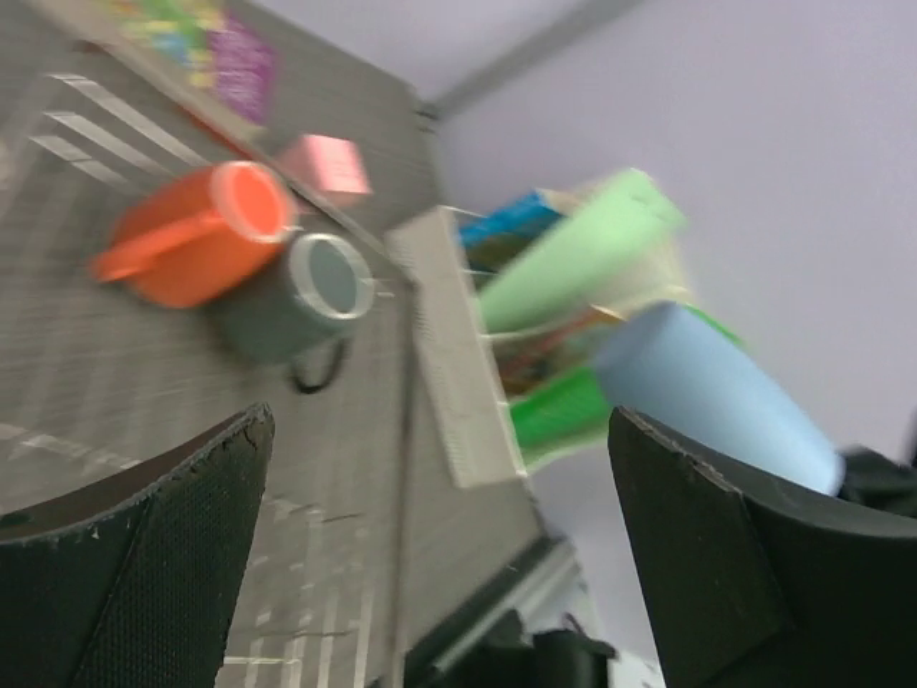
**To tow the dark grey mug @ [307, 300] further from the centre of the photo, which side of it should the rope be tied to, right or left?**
left

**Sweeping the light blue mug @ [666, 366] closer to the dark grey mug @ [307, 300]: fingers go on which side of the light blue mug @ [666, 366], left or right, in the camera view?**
right

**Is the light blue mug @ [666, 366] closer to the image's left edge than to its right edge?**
no

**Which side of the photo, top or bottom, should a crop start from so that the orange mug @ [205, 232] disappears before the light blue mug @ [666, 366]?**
top

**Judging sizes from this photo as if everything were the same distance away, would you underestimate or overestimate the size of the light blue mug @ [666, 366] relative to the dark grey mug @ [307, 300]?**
overestimate

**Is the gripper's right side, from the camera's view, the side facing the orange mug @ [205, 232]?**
no

